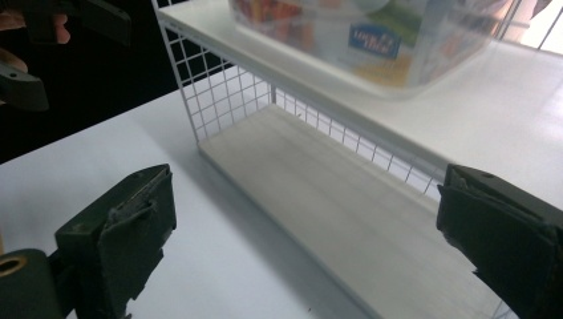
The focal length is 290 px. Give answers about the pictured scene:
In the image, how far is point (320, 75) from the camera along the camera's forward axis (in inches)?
7.41

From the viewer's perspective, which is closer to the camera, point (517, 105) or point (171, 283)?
point (517, 105)

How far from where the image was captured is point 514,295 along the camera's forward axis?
0.07m

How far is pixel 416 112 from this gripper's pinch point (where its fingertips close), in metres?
0.09

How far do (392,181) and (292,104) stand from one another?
0.22m

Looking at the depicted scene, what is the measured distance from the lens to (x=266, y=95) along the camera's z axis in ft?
1.78

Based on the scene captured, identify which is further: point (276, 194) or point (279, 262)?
point (276, 194)

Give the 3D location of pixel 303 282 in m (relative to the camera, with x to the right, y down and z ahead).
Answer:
(0.024, 0.125, 0.294)

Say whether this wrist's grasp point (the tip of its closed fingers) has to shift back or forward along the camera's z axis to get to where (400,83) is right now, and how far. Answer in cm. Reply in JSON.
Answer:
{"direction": "forward", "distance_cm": 4.6}

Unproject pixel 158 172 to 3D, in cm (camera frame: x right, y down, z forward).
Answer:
(-3.5, 0.3, 8.4)

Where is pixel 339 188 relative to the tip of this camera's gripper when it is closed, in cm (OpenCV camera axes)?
(6.5, 2.6, 24.8)

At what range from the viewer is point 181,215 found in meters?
0.36

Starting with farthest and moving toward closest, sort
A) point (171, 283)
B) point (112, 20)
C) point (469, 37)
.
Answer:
point (171, 283) → point (112, 20) → point (469, 37)

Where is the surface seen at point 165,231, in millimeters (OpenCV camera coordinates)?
(-33, 21, 83)

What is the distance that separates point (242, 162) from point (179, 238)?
0.419 feet

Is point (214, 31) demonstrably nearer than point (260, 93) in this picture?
Yes

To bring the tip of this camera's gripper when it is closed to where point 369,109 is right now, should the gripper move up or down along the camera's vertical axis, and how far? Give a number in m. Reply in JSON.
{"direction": "up", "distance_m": 0.036}

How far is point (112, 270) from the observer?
60 millimetres

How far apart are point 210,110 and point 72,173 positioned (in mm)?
232

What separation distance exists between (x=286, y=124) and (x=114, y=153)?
0.27 metres

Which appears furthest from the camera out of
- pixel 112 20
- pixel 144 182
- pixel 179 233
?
pixel 179 233

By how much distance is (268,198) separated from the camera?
14.03 inches

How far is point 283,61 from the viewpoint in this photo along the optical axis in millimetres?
204

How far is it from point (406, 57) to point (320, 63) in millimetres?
60

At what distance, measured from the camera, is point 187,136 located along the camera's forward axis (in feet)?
1.55

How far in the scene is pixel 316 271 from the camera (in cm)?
30.0

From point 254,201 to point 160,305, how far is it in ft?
0.48
